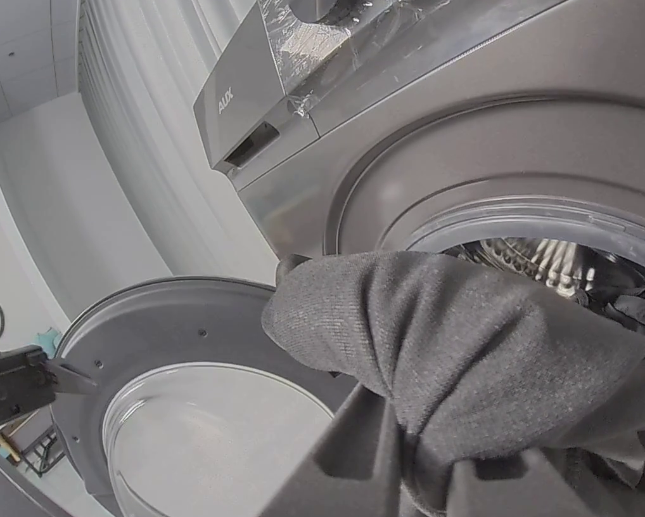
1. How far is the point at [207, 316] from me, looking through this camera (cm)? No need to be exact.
It's roughly 34 centimeters from the lens.
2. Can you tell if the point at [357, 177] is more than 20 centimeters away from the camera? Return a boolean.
True
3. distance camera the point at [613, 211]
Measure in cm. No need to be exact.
The point at [613, 211] sits about 13 centimeters away.
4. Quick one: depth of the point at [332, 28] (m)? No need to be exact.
0.17 meters from the camera.
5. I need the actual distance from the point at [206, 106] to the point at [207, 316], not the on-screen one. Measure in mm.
My estimate is 226 millimeters.
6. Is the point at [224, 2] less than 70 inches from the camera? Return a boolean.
True
